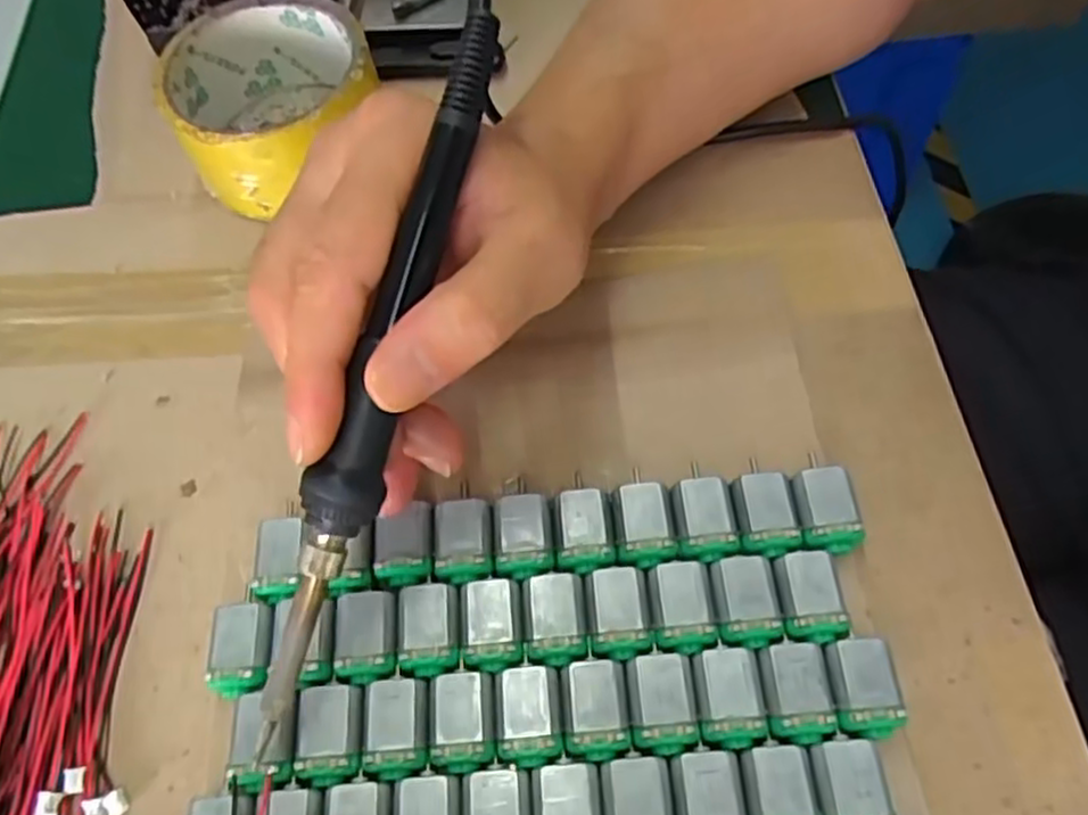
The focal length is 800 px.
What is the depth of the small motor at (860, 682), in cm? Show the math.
Edge pixels: (855, 637), (877, 739)
Physical span ≈ 3.0 cm
Span in the image = sqrt((877 - 855)^2 + (739 - 637)^2) = 104 px
Depth = focal length * physical span / span in the image = 800 * 3.0 / 104 = 23.1 cm
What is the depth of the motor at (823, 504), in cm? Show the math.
Edge pixels: (816, 467), (838, 554)
Physical span ≈ 2.9 cm
Span in the image = sqrt((838 - 816)^2 + (554 - 467)^2) = 90 px
Depth = focal length * physical span / span in the image = 800 * 2.9 / 90 = 25.8 cm
